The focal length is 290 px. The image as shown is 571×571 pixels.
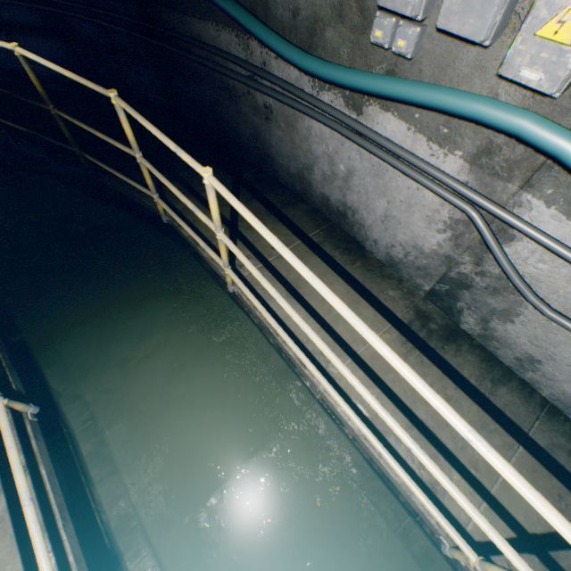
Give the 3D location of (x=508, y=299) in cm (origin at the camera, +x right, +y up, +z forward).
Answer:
(166, -10, 212)

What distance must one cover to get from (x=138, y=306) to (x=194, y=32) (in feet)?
10.3

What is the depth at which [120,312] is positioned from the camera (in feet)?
11.9

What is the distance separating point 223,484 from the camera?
271 cm

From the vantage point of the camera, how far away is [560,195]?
1.56m

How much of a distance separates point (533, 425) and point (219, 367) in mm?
2895

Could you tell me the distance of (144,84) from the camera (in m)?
3.95

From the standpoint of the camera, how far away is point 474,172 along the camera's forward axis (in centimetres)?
185

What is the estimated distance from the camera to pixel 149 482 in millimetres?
2699

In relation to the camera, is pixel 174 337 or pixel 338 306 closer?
pixel 338 306

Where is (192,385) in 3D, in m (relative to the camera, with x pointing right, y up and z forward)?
(-1.04, -1.12, 3.19)

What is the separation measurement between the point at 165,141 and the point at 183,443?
9.01 feet

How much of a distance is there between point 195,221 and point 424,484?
3105mm

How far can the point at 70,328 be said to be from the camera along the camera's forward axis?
3.48m

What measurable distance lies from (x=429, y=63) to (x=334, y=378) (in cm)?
222

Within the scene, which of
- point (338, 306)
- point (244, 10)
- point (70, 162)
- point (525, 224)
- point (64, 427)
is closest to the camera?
point (338, 306)

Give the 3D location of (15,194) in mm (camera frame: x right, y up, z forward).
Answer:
(-4420, 1498, 4676)

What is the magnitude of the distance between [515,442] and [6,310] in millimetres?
5188

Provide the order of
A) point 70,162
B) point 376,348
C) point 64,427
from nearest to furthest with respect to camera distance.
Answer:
1. point 376,348
2. point 64,427
3. point 70,162

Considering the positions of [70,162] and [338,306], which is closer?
[338,306]

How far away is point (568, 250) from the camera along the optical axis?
161cm

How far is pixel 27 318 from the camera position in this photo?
3.38 m

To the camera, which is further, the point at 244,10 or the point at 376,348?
the point at 244,10
